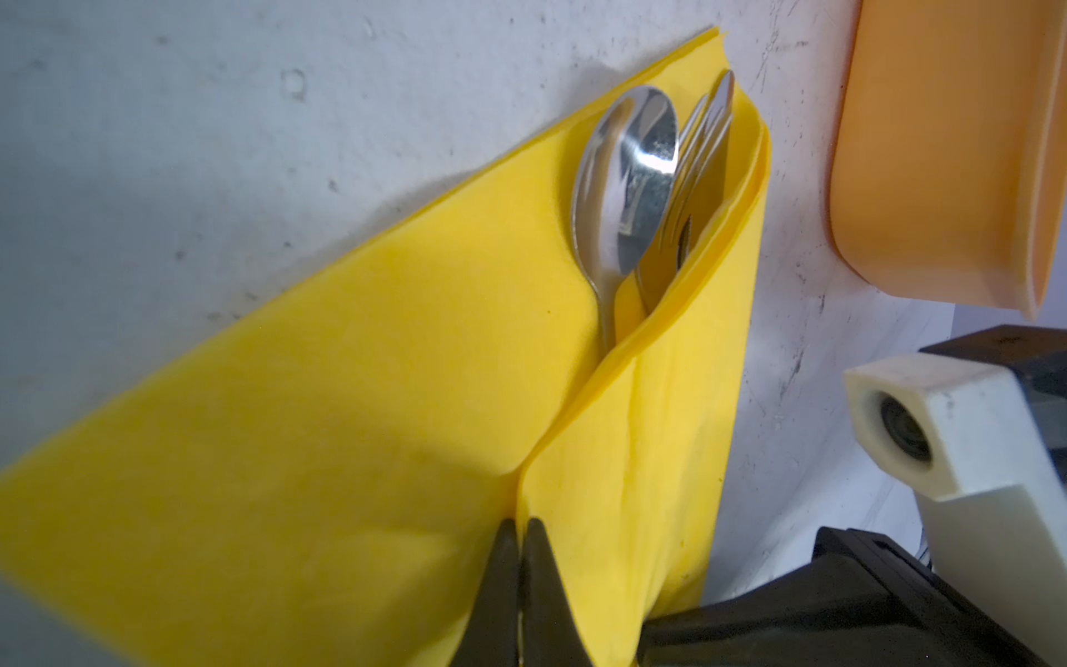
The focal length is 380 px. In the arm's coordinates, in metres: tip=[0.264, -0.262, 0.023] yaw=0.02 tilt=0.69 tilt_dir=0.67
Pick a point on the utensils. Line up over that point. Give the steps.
Utensils: at (652, 190)
Where the gripper would land: (515, 541)
Offset right in the image ≈ 0.032 m
Offset up in the image ≈ 0.083 m
Image right, in the arm's axes = (cos(yaw), sin(yaw)) = (cos(0.02), sin(0.02)) = (1.000, 0.020)
Image up, in the arm's axes = (-sin(yaw), cos(yaw)) = (-0.020, 1.000)
Move = offset right * image right + offset up * image up = 0.032 * (1.000, 0.020) + 0.083 * (-0.020, 1.000) = (0.030, 0.084) m
Target = tip + move = (0.264, -0.262) + (0.030, 0.084) = (0.294, -0.178) m
Distance to move = sqrt(0.030^2 + 0.084^2) = 0.089 m
Lined up before the move (within 0.02 m)? 0.089 >= 0.02, so no
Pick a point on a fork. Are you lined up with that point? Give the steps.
Fork: at (701, 155)
Where the gripper would land: (515, 541)
Offset right in the image ≈ 0.066 m
Offset up in the image ≈ 0.101 m
Image right, in the arm's axes = (cos(yaw), sin(yaw)) = (cos(0.02), sin(0.02)) = (1.000, 0.020)
Image up, in the arm's axes = (-sin(yaw), cos(yaw)) = (-0.020, 1.000)
Move = offset right * image right + offset up * image up = 0.066 * (1.000, 0.020) + 0.101 * (-0.020, 1.000) = (0.064, 0.102) m
Target = tip + move = (0.264, -0.262) + (0.064, 0.102) = (0.328, -0.160) m
Distance to move = sqrt(0.064^2 + 0.102^2) = 0.120 m
Lined up (within 0.02 m)? 0.120 >= 0.02, so no
